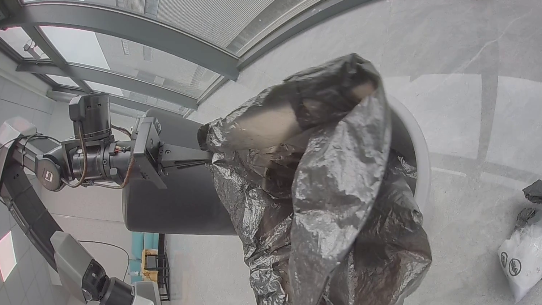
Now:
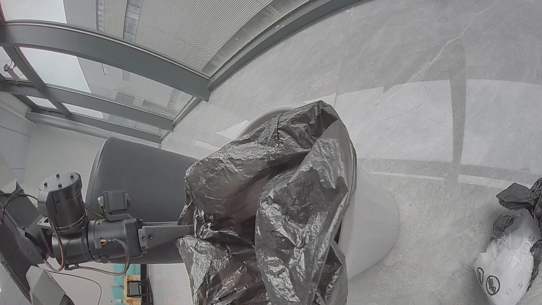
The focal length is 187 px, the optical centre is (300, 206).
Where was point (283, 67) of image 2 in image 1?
[320, 51]
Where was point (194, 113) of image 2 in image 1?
[220, 93]
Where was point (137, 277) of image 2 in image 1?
[155, 251]
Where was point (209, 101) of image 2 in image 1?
[237, 80]
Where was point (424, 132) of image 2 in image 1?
[461, 126]
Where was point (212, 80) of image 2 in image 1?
[241, 60]
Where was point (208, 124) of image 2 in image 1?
[237, 103]
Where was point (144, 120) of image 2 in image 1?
[168, 98]
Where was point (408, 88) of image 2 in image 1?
[447, 83]
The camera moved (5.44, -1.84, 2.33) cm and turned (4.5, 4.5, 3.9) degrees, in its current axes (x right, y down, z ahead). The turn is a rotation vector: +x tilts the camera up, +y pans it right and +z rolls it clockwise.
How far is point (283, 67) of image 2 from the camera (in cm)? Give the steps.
In image 1: (320, 51)
Lens distortion: too large to triangulate
Depth ≈ 61.4 cm
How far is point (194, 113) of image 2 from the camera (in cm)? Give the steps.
In image 1: (220, 93)
Lens distortion: too large to triangulate
Depth ≈ 143.9 cm
